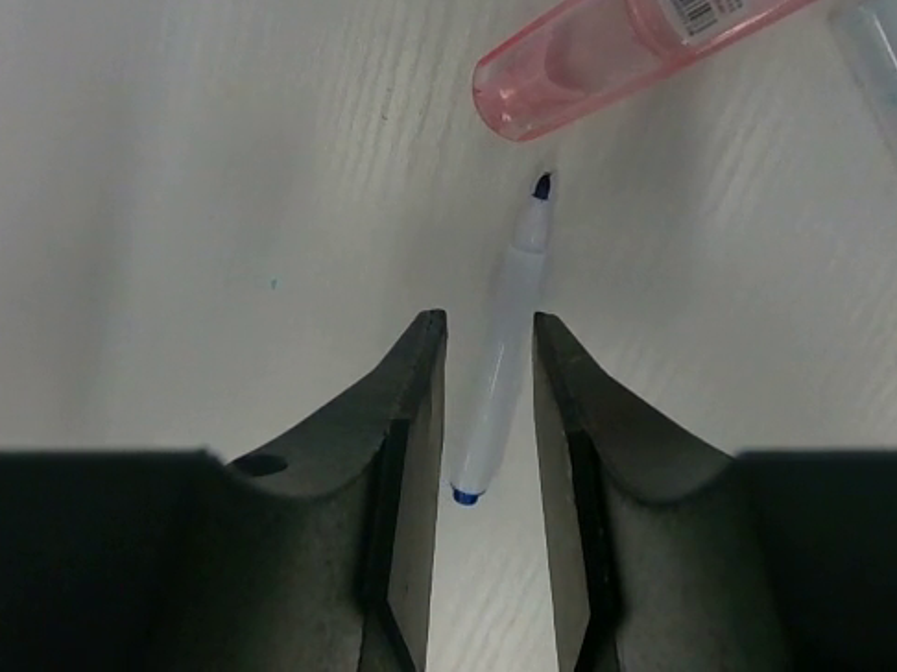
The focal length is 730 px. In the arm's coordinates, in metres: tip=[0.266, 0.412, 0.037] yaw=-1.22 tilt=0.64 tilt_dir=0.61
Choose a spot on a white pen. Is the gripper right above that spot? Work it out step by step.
White pen: pixel (502, 366)
Where the gripper would land: (509, 291)
Gap right in the image ~ -0.002 m
Gap up in the image ~ -0.021 m
Image right, in the arm's axes = (cos(yaw), sin(yaw)) = (cos(-1.22), sin(-1.22)) = (0.344, -0.939)
Image up, in the arm's axes = (-sin(yaw), cos(yaw)) = (0.939, 0.344)
Move = gap right * image right + gap up * image up = -0.002 * (0.344, -0.939) + (-0.021) * (0.939, 0.344) = (-0.020, -0.005) m
Goal = tip + move = (0.266, 0.412) + (-0.020, -0.005) = (0.246, 0.407) m
Length of the move = sqrt((-0.020)**2 + (-0.005)**2) = 0.021 m
Lined up (within 0.02 m)? 0.021 >= 0.02, so no
